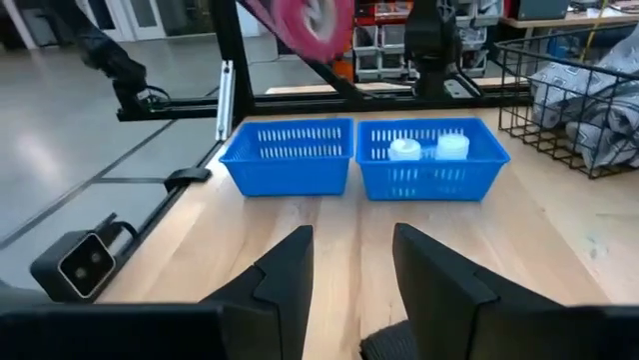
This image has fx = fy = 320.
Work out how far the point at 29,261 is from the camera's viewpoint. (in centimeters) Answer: Approximately 159.3 centimeters.
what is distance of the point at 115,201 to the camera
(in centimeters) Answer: Approximately 200.3 centimeters.
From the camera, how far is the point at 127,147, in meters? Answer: Approximately 2.685 meters.
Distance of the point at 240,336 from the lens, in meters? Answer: Approximately 0.040 meters.
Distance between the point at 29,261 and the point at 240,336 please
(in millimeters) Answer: Approximately 2150 millimeters.
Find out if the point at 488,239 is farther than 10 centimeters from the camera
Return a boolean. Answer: True
